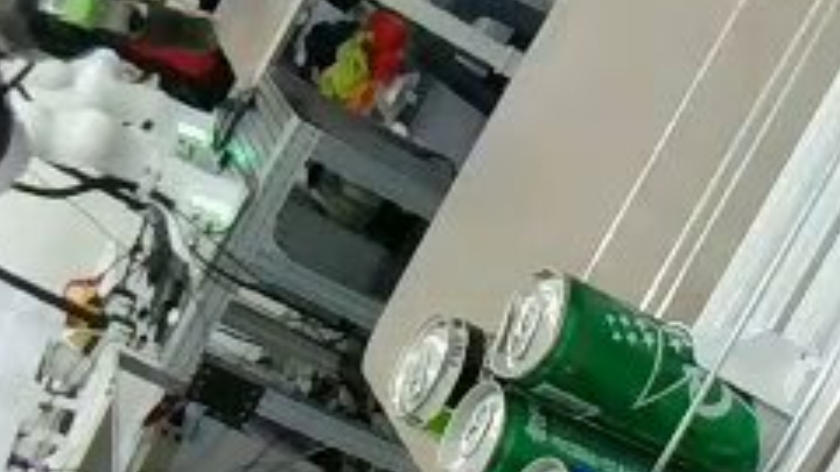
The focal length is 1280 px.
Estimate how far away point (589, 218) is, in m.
0.855
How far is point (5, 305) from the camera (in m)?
2.881
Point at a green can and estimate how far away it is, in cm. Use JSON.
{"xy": [593, 354], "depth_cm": 50.7}
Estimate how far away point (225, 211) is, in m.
2.585
